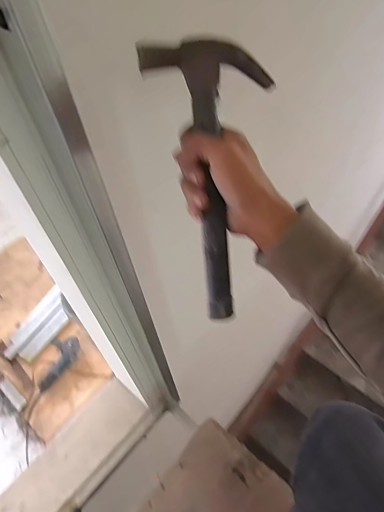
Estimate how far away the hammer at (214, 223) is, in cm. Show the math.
Edges: (154, 45), (230, 317)
Real size across the line of sight ≈ 28.6 cm
Size in the image = √((230 - 154)² + (317 - 45)²) = 282 px
Focal length ≈ 370 px
Distance from the camera = focal length × real size / size in the image = 370 × 28.6 / 282 = 37.5 cm
